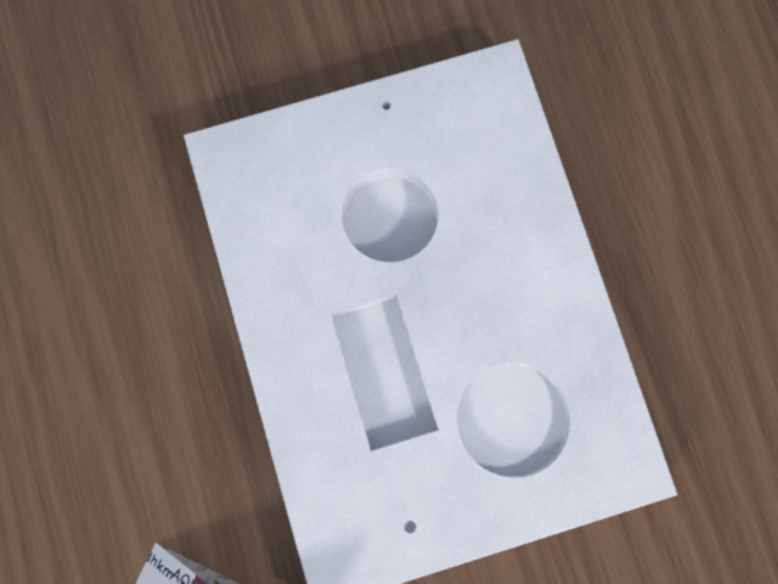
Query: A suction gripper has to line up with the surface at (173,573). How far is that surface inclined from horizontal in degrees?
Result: 30°.
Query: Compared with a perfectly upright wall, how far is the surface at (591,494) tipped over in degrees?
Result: 90°.
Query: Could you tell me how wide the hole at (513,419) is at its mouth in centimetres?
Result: 5 cm.
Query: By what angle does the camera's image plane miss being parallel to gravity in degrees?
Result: 82°.
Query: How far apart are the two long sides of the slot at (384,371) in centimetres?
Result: 3 cm.
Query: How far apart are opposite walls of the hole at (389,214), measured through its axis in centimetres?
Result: 4 cm.
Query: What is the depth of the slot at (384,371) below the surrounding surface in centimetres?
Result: 1 cm.
